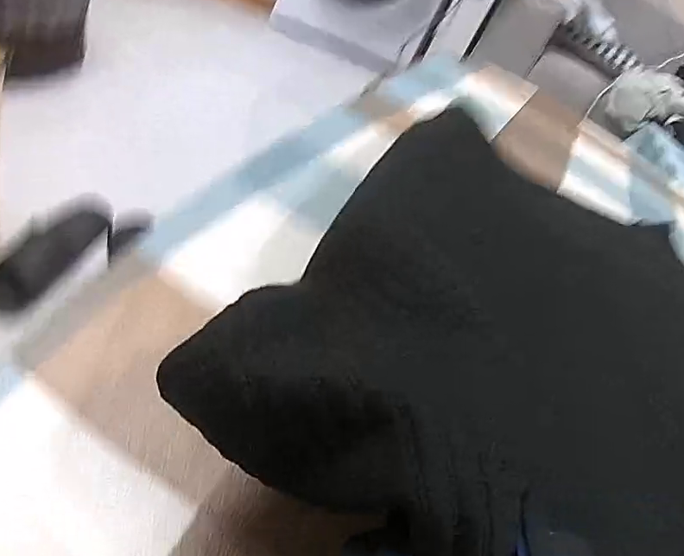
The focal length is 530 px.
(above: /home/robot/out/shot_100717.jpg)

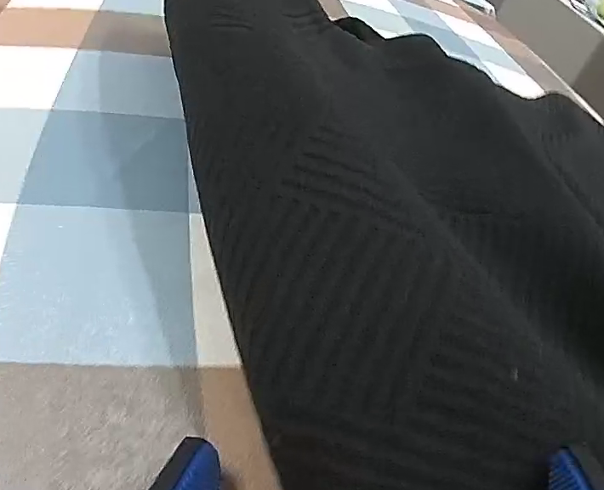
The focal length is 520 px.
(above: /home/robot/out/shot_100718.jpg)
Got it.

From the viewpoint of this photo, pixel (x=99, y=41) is 12 inches away.
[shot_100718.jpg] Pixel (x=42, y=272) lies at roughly 7 inches from the camera.
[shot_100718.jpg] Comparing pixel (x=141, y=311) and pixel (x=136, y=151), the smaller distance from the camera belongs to pixel (x=141, y=311).
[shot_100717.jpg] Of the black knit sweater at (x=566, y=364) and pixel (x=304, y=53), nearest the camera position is the black knit sweater at (x=566, y=364).
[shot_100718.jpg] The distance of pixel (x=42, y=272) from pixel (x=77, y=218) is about 1 inch.
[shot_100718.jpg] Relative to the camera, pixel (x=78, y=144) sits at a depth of 9 inches.
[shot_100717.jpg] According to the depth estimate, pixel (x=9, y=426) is 6 inches from the camera.
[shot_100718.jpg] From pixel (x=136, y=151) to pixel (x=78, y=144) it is 1 inch.
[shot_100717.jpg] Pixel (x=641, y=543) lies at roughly 6 inches from the camera.
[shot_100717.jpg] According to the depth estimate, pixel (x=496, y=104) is 22 inches from the camera.
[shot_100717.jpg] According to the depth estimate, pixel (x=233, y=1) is 94 inches from the camera.
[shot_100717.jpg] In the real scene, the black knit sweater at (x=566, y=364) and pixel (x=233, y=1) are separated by 107 inches, point to point.
